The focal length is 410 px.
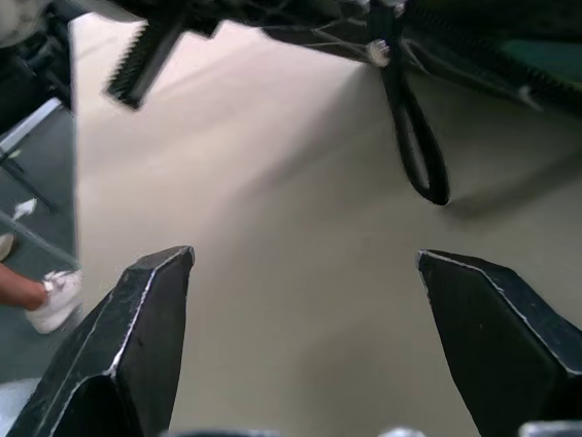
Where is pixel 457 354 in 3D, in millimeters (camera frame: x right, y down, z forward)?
(34, 27, 83)

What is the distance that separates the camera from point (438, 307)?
9.3 centimetres

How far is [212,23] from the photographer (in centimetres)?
15.4

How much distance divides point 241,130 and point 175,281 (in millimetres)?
163

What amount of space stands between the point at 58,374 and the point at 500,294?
72mm

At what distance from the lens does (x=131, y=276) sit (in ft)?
0.244

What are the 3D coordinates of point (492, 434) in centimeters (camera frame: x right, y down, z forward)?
(3.5, 3.8, 7.2)

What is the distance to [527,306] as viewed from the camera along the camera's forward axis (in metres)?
0.069

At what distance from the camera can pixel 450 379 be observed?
0.086 m

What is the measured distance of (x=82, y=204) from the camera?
247mm

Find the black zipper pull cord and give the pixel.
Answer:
(411, 134)

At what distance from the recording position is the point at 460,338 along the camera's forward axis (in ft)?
0.272

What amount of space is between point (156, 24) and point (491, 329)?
138 mm

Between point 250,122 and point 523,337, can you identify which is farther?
point 250,122

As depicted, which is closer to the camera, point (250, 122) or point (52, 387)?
point (52, 387)

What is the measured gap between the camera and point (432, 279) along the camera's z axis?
0.316 feet

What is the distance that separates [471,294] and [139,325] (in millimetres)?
61

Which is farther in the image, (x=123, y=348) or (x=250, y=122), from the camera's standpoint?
(x=250, y=122)
